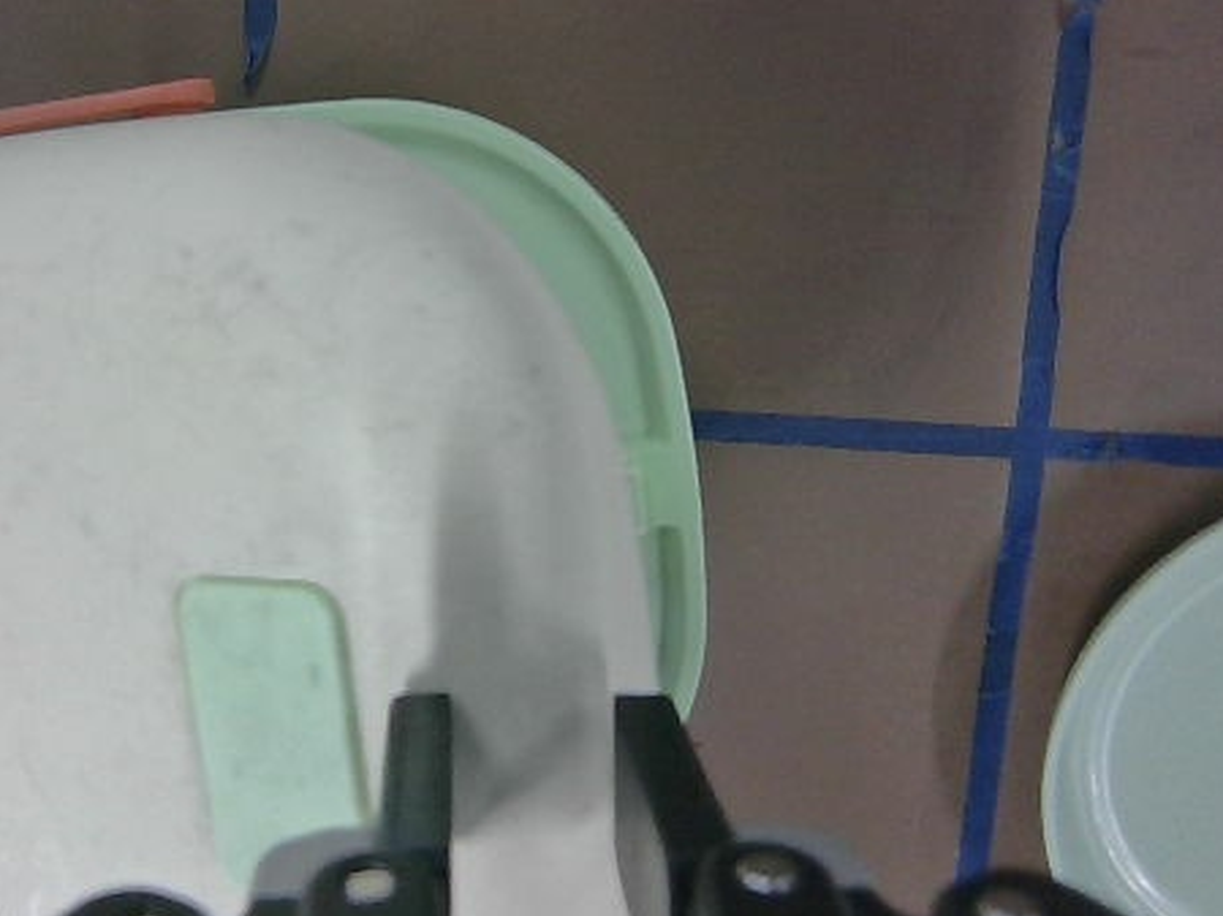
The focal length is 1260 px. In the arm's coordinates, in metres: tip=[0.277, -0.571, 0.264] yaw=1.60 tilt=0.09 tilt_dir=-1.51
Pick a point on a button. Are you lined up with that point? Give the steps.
Button: at (270, 686)
Going straight down, the gripper lands at: (533, 781)
Offset right in the image ≈ -0.037 m
Offset up in the image ≈ 0.007 m
Image right, in the arm's axes = (cos(yaw), sin(yaw)) = (cos(1.60), sin(1.60)) = (-0.029, 1.000)
Image up, in the arm's axes = (-sin(yaw), cos(yaw)) = (-1.000, -0.029)
Move = offset right * image right + offset up * image up = -0.037 * (-0.029, 1.000) + 0.007 * (-1.000, -0.029) = (-0.006, -0.037) m
Goal = tip + move = (0.277, -0.571) + (-0.006, -0.037) = (0.271, -0.608) m
Length of the move = sqrt((-0.006)^2 + (-0.037)^2) = 0.037 m
Lined up (within 0.02 m)? 0.037 >= 0.02, so no
